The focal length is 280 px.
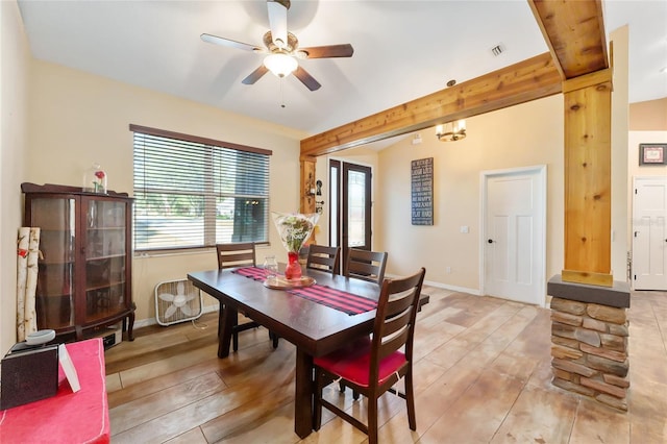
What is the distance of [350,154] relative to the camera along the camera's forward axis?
5648 mm

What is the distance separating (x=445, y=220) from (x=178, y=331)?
172 inches

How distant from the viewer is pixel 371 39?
105 inches

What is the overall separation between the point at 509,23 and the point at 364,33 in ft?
4.17

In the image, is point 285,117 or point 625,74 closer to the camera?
point 625,74

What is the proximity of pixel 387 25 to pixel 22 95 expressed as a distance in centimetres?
303

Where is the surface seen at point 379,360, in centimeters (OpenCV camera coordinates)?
(23, 68, 138)

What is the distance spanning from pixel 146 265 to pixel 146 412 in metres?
1.83

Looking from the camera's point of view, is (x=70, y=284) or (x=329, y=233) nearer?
(x=70, y=284)

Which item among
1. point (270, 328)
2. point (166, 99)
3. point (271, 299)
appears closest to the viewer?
point (270, 328)

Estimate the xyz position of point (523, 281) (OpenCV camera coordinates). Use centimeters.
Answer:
(285, 90, 420)

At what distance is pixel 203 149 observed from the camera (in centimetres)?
363

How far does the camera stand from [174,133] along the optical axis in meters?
3.35

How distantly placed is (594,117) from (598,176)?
1.39 ft

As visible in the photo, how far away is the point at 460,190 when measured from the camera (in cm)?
484

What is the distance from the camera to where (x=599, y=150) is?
196cm

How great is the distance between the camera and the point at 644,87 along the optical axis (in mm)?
4332

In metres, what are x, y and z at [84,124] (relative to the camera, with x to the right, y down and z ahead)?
(-2.49, -0.97, 2.81)

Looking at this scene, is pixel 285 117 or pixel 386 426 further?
pixel 285 117

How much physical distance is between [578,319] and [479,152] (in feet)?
10.7

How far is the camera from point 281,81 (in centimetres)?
328

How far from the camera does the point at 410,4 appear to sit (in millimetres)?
2307

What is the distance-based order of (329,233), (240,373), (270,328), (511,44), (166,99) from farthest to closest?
(329,233)
(166,99)
(511,44)
(240,373)
(270,328)
